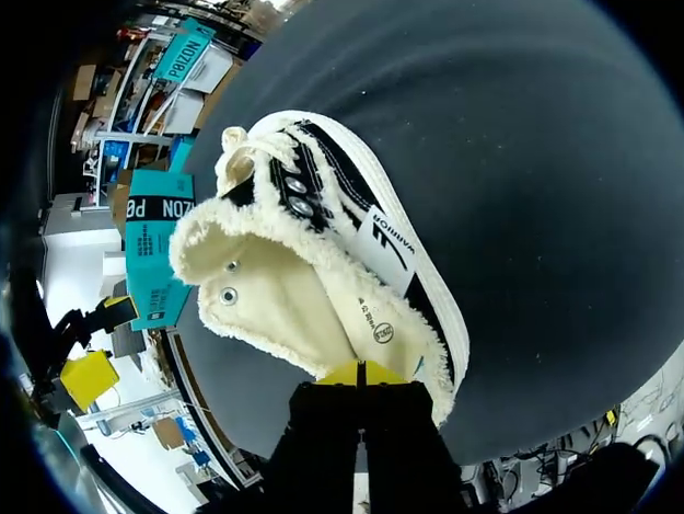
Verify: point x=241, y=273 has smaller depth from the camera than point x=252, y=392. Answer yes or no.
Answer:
yes
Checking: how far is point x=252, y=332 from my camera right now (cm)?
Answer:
10.9 cm
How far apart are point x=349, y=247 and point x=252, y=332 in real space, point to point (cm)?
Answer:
6.9 cm
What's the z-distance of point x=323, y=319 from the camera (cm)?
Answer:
12.6 cm
